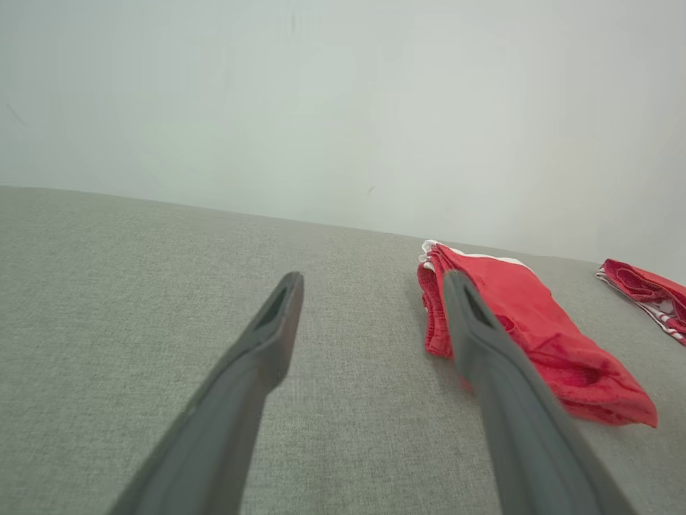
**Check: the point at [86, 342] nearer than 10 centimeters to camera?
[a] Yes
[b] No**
b

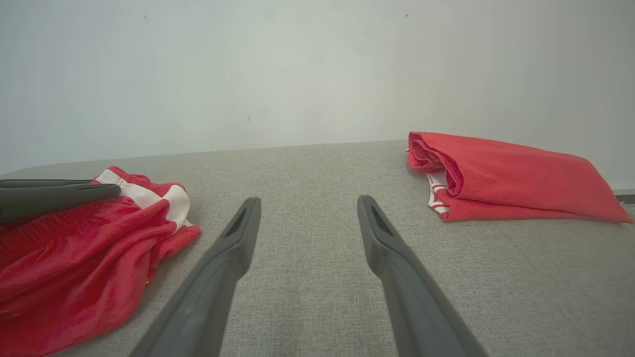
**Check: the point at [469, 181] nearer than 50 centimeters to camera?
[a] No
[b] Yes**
b

